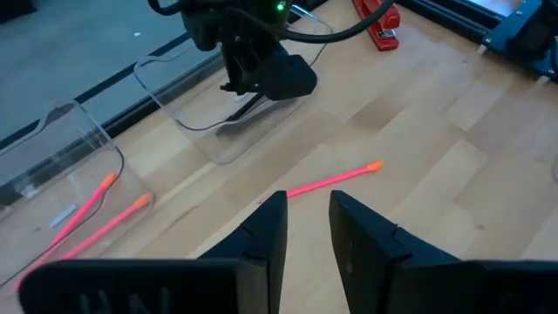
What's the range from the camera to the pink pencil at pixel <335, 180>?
~40.5 cm
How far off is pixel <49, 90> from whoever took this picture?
~180.8 cm
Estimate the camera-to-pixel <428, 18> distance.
~57.1 cm
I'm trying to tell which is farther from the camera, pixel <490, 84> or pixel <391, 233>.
Pixel <490, 84>
